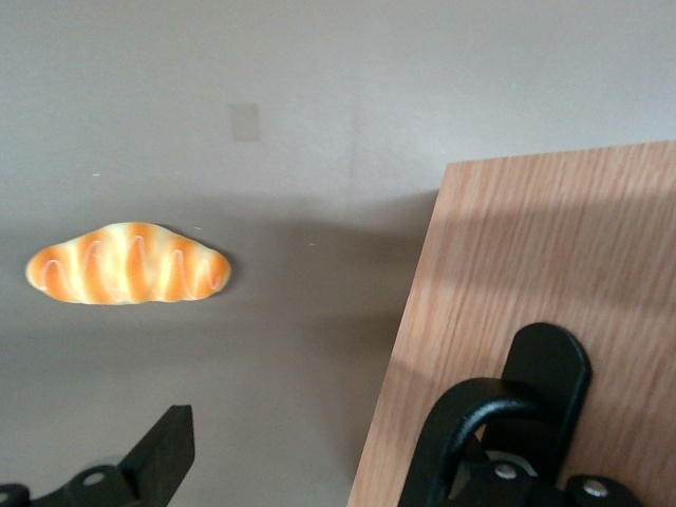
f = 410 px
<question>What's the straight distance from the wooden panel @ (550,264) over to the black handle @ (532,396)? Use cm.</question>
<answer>~4.8 centimetres</answer>
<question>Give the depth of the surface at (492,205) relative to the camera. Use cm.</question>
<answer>~18.2 centimetres</answer>
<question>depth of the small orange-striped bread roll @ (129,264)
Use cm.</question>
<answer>~29.0 centimetres</answer>
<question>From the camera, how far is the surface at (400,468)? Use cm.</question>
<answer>~18.6 centimetres</answer>
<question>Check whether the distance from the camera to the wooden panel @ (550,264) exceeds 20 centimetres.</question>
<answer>no</answer>
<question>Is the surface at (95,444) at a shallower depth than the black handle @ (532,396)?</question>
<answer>no</answer>
